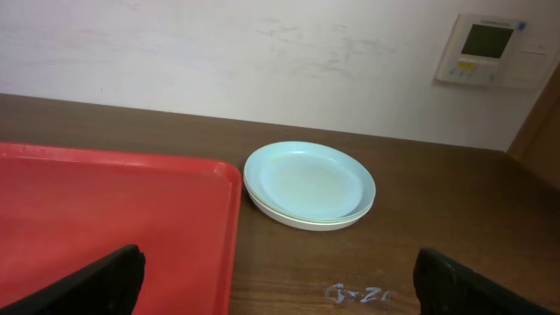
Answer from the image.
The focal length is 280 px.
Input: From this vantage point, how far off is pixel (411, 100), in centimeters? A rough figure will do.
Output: 61 centimeters or so.
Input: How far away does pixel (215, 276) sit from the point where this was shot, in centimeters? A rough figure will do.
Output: I'd say 28 centimeters.
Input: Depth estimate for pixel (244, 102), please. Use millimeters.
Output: Close to 614 millimeters.
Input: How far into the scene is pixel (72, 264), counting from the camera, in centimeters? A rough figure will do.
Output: About 27 centimeters.
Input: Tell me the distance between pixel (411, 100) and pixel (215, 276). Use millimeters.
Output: Close to 543 millimeters.
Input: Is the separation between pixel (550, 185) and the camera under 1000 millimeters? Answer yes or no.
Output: yes
